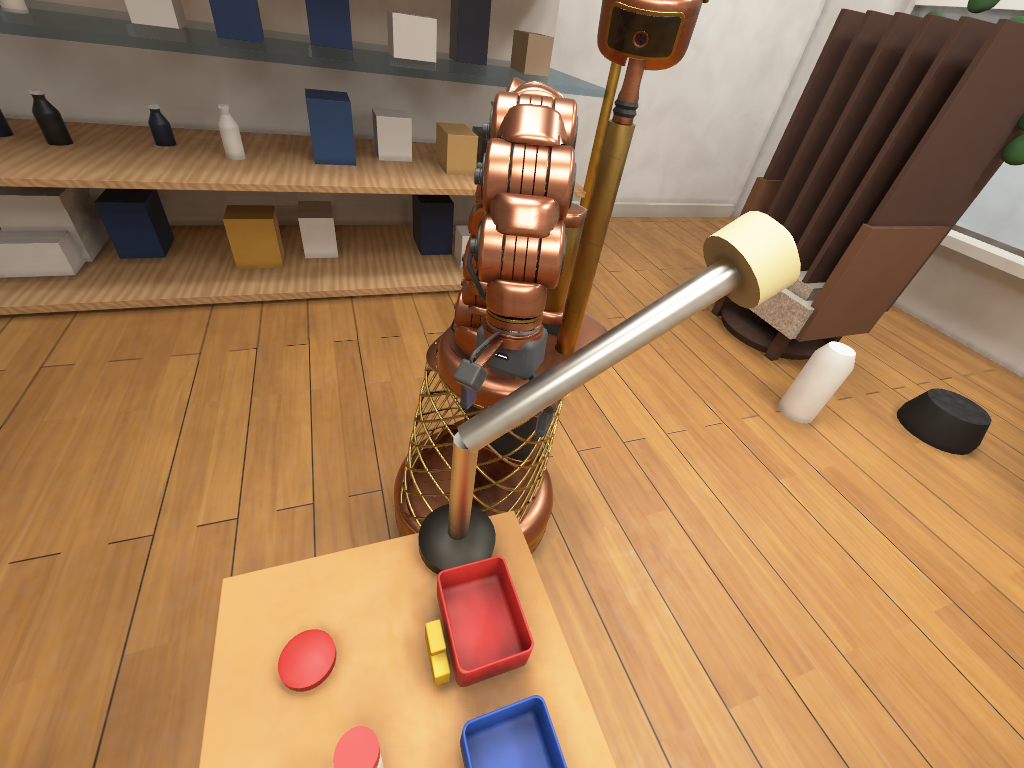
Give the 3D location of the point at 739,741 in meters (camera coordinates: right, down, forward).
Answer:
(0.627, 0.985, 1.224)

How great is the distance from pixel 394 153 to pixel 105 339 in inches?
70.98

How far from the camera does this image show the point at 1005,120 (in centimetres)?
198.1

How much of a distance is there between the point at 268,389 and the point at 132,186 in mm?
1086

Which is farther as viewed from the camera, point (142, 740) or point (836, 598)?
point (836, 598)

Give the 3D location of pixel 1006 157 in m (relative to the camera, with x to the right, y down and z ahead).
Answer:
(2.288, -1.048, 2.055)

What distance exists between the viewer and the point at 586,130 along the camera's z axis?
3.899m

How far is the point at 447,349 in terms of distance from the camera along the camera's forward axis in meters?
1.092

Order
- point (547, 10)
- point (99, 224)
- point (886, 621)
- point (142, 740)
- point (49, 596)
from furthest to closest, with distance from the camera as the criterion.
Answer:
point (547, 10)
point (99, 224)
point (886, 621)
point (49, 596)
point (142, 740)

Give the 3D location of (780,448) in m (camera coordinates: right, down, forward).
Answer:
(1.305, 0.313, 2.158)

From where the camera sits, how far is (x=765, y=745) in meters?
1.225

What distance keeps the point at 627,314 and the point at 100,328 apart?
2.915m

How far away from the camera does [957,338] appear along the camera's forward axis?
3.319m

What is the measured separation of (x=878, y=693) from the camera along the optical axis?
1.365 metres

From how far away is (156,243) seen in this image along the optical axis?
2572 mm

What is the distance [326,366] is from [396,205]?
173.0 centimetres

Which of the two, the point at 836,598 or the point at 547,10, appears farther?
the point at 547,10

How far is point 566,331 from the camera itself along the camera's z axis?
1.095 meters

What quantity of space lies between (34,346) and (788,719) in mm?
3279

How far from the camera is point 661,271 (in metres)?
3.592

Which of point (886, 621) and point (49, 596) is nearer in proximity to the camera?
point (49, 596)

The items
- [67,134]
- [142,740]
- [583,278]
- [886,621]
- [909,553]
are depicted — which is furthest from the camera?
[67,134]

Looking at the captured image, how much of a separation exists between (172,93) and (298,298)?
4.519 feet
